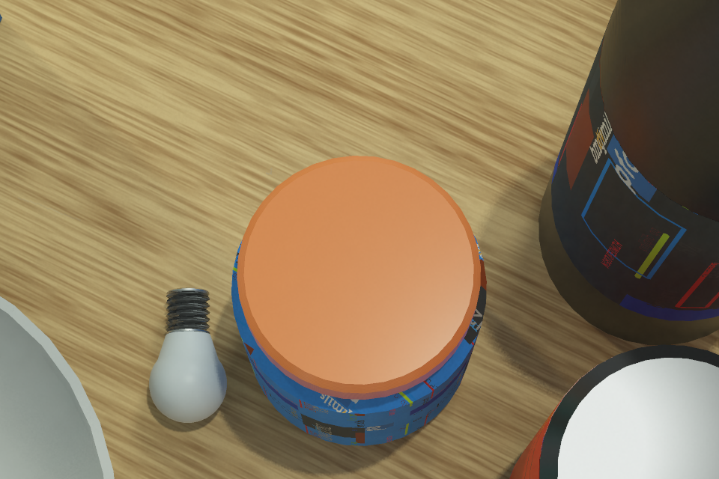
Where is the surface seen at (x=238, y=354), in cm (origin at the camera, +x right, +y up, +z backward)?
(-3.9, -3.7, -55.0)

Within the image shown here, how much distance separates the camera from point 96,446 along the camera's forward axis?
0.495m

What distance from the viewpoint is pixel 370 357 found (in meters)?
0.453

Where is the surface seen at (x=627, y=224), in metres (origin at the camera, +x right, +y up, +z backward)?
(0.069, 0.004, -0.444)

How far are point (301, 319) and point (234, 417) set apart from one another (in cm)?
9.9

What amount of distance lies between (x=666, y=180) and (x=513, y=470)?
0.157 metres

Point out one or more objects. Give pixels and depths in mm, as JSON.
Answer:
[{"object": "bulb", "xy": [187, 361], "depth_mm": 526}]

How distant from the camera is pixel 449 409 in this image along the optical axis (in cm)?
54.5

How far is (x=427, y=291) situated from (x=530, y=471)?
0.179 ft

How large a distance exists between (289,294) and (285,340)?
13mm

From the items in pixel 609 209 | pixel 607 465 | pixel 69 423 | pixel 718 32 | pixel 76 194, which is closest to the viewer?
pixel 718 32

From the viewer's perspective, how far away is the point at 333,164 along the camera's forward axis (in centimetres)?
46.6

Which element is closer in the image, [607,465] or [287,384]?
[607,465]

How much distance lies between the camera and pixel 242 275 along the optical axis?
45.9 centimetres

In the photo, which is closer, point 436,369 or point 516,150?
point 436,369

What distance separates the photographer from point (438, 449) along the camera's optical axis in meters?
0.542

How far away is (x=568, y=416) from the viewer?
42.3 cm

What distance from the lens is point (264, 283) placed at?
0.458 m
